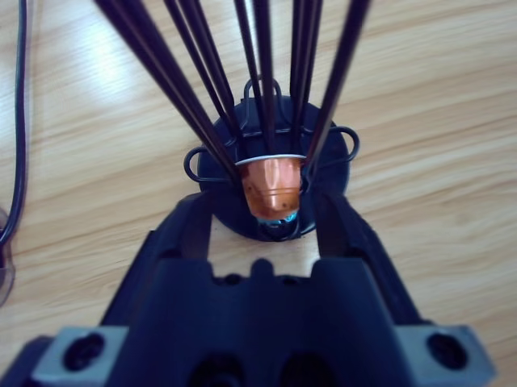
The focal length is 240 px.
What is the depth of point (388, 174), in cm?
17.4
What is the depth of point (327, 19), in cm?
19.9
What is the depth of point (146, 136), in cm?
19.3
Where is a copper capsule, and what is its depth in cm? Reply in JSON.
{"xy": [270, 177], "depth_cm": 10.1}
